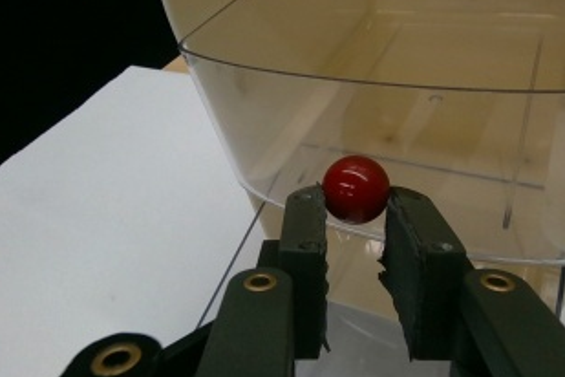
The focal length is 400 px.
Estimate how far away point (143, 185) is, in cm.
33.9
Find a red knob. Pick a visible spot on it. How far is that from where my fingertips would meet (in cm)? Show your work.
Where the fingertips would meet: at (354, 226), depth ~ 11.2 cm
Red knob: at (355, 189), depth ~ 10.5 cm
Ahead = object depth - fingertip depth = 10.5 - 11.2 = -0.7 cm
Right of the fingertips ~ 0.0 cm
Down from the fingertips ~ -1.0 cm
Distance = sqrt(ahead**2 + right**2 + down**2) = sqrt((-0.7)**2 + 0.0**2 + (-1.0)**2) = 1.2 cm
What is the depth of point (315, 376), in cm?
20.7
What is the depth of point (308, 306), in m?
0.08
